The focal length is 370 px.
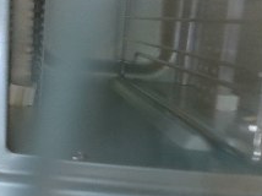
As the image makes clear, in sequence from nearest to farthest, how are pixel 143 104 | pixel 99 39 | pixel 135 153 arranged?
1. pixel 135 153
2. pixel 143 104
3. pixel 99 39

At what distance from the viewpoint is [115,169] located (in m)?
0.134

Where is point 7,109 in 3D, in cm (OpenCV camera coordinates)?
(-4.4, 0.4, 13.3)

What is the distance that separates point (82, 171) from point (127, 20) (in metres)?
0.235

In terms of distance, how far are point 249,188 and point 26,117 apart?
0.355 feet

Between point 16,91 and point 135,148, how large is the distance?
0.284 ft

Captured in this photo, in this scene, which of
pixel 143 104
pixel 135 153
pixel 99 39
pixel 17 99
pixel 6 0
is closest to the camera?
pixel 6 0

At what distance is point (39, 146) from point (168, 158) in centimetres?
5.0

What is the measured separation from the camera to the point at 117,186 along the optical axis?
13.2 centimetres

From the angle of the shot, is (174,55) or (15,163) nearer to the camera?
(15,163)

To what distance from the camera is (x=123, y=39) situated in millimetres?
347

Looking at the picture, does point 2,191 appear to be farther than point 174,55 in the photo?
No

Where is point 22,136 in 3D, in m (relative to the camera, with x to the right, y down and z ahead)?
(-0.044, 0.016, 0.151)

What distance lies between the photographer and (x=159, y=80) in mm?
349

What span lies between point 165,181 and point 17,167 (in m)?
0.053

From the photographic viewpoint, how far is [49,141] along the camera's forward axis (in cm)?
15.0

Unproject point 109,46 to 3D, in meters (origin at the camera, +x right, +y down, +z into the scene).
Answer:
(-0.020, -0.048, 0.344)

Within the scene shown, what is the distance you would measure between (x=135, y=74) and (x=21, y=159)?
0.226 meters

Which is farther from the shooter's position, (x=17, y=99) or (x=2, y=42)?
(x=17, y=99)

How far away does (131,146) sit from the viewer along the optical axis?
0.515 feet

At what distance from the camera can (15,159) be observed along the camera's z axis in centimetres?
13.3

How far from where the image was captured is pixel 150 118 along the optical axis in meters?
0.208

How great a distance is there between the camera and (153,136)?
0.574 feet
